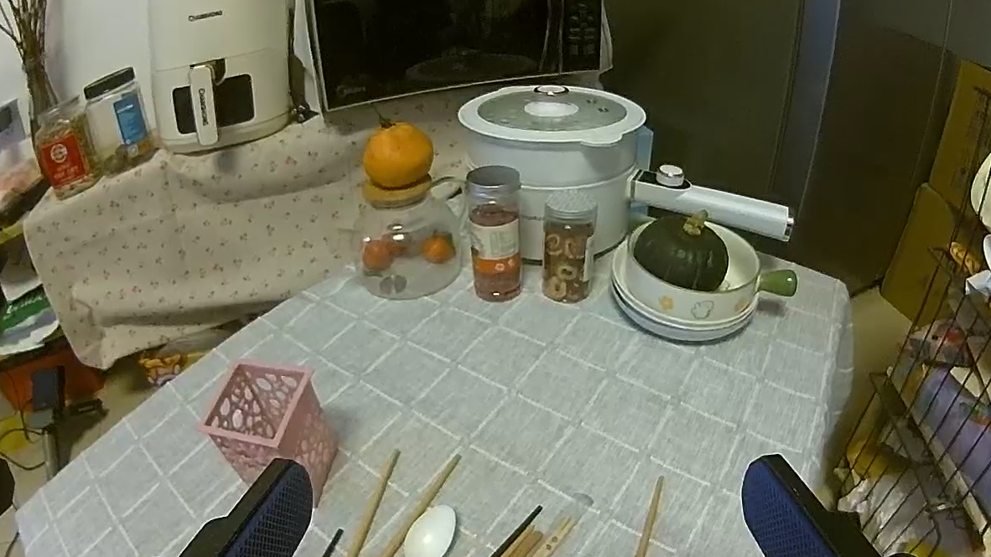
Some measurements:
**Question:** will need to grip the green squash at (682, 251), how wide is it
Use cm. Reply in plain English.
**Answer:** The real width of the green squash at (682, 251) is roughly 10.1 centimetres.

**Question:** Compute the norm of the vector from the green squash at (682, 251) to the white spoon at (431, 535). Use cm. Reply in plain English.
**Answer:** The green squash at (682, 251) and the white spoon at (431, 535) are 35.5 centimetres apart.

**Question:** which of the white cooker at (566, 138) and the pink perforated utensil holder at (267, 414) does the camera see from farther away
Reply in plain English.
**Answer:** Of the white cooker at (566, 138) and the pink perforated utensil holder at (267, 414), the camera is farther from the white cooker.

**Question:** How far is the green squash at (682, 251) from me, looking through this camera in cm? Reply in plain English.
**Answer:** From where the picture was taken, the green squash at (682, 251) is about 50.4 centimetres away.

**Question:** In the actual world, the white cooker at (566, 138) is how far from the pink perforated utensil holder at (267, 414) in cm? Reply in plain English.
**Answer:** As the crow flies, the white cooker at (566, 138) to the pink perforated utensil holder at (267, 414) is 40.9 centimetres.

